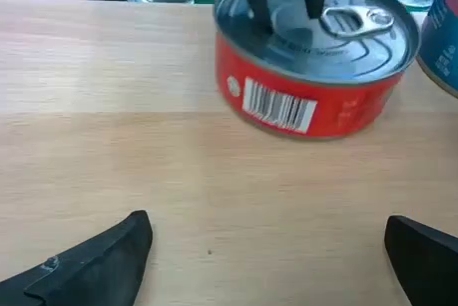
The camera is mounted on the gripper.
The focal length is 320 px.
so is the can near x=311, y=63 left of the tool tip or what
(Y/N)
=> N
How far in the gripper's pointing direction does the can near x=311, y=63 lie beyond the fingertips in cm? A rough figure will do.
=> 3 cm
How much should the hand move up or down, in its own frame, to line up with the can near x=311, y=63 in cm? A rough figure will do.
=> up 5 cm
